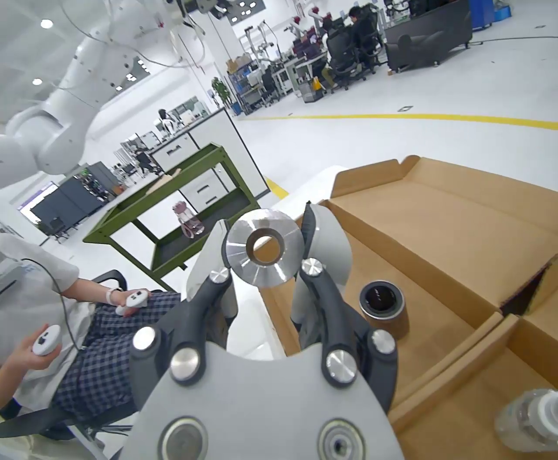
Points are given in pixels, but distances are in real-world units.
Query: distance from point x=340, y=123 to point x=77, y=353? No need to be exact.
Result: 304 centimeters.
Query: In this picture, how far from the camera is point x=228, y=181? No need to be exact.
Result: 203 centimeters.
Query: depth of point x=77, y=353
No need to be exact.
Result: 57 centimeters.
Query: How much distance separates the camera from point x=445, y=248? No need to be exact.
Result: 25 centimeters.
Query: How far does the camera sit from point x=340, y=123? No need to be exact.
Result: 265 centimeters.
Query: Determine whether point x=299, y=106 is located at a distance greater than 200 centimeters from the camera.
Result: Yep.
